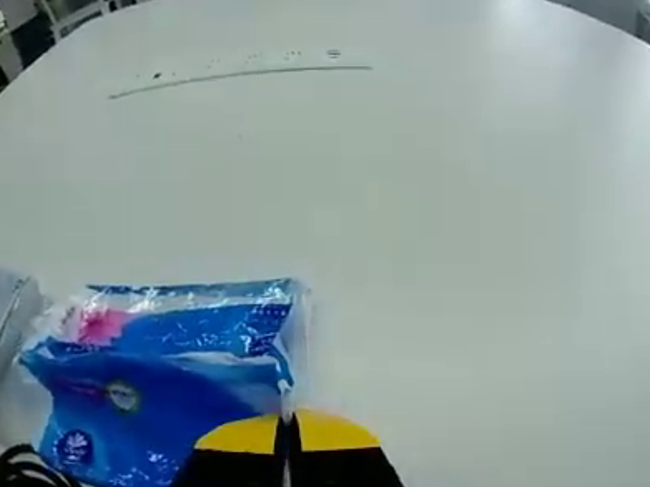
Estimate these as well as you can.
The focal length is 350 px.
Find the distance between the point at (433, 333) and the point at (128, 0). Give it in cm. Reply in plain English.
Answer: Between the point at (433, 333) and the point at (128, 0), the distance is 363.8 centimeters.
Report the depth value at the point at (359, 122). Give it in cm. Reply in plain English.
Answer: The point at (359, 122) appears at a camera distance of 30.2 centimeters.
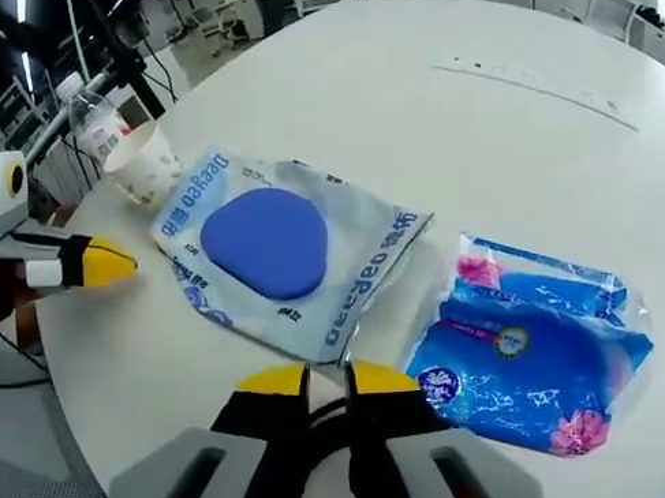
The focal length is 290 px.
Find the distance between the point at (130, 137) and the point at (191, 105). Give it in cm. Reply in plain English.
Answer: Between the point at (130, 137) and the point at (191, 105), the distance is 24.9 centimeters.
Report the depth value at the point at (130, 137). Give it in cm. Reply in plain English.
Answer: The point at (130, 137) appears at a camera distance of 22.2 centimeters.
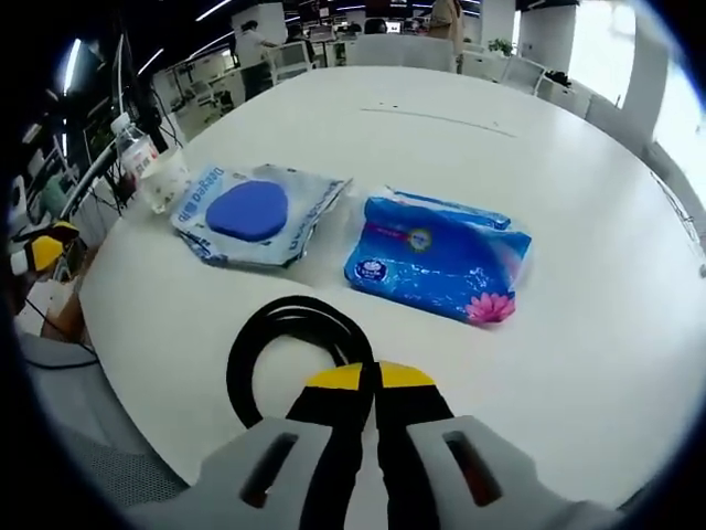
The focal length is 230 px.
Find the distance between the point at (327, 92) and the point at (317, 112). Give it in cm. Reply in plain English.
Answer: Between the point at (327, 92) and the point at (317, 112), the distance is 16.7 centimeters.
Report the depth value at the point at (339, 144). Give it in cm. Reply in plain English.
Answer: The point at (339, 144) appears at a camera distance of 29.8 centimeters.
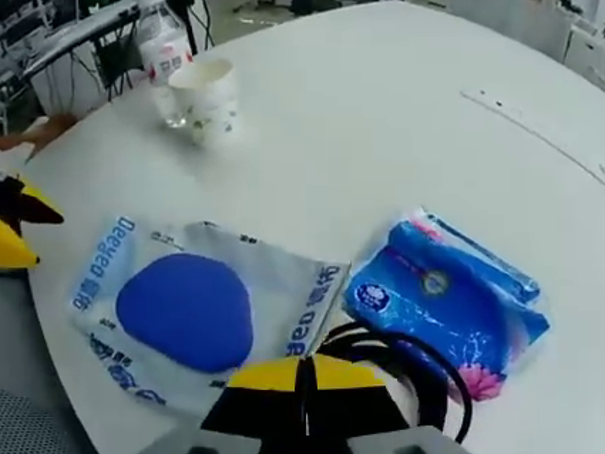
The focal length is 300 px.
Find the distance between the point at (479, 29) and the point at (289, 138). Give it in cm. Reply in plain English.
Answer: Between the point at (479, 29) and the point at (289, 138), the distance is 81.0 centimeters.
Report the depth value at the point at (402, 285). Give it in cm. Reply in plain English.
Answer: The point at (402, 285) appears at a camera distance of 19.3 centimeters.
